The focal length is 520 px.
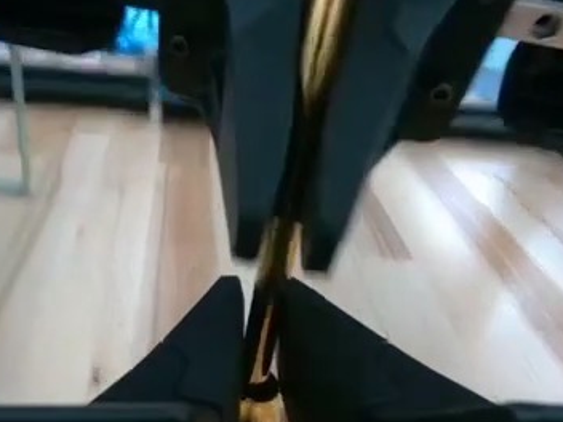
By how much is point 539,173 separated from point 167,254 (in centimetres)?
33.3

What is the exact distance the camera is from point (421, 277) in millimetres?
308

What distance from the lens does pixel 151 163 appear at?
36.0 cm

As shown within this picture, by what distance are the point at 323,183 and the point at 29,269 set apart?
212mm

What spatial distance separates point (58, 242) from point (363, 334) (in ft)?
0.770

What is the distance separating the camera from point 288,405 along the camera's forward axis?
93mm

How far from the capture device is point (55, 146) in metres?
0.356

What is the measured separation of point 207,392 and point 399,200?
0.331m

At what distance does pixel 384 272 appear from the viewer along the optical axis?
0.999ft

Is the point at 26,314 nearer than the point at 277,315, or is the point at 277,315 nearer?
the point at 277,315

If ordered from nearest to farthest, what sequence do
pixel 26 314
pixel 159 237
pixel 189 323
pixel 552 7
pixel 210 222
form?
pixel 189 323 → pixel 552 7 → pixel 26 314 → pixel 159 237 → pixel 210 222

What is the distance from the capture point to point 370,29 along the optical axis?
91 millimetres

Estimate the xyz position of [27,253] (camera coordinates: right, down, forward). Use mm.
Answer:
(-135, 23, 260)

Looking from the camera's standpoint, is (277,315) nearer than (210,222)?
Yes

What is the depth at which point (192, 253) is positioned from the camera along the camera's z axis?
28.6 centimetres

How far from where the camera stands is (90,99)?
424mm

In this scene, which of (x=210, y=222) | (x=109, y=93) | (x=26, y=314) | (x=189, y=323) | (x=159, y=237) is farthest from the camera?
(x=109, y=93)

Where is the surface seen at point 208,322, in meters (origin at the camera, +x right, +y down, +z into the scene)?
(-0.012, 0.018, 0.082)

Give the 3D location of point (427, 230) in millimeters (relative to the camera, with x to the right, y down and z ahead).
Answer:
(93, 13, 351)

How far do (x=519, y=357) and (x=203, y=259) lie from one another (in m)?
0.165

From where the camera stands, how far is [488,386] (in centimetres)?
24.8

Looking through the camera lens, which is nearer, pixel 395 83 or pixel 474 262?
pixel 395 83

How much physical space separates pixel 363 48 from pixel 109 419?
76 millimetres
